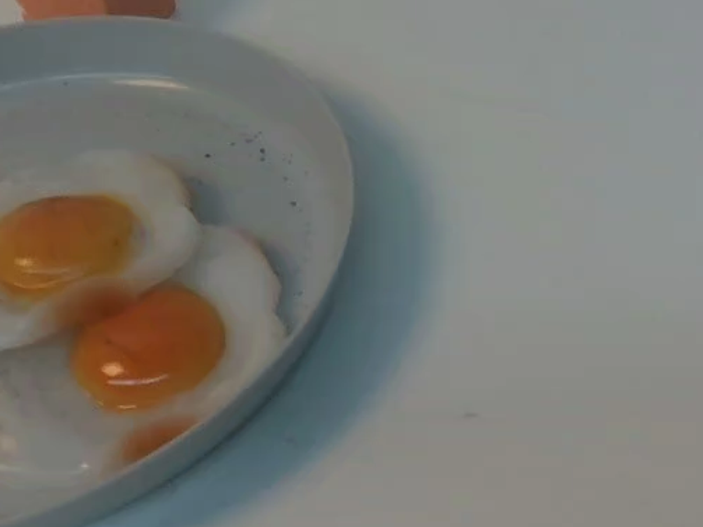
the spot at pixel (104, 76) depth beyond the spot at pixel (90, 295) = 8.4 centimeters.
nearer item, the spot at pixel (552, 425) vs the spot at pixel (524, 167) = The spot at pixel (552, 425).
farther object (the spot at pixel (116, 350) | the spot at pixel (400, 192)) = The spot at pixel (400, 192).
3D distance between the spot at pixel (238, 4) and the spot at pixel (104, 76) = 6.0 centimeters.
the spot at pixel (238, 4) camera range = 43.9 centimeters.
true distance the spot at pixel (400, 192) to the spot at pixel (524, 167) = 3.6 centimeters.
